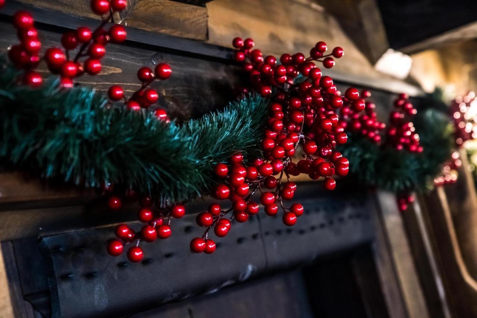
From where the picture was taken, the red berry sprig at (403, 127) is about 1393 millimeters away.
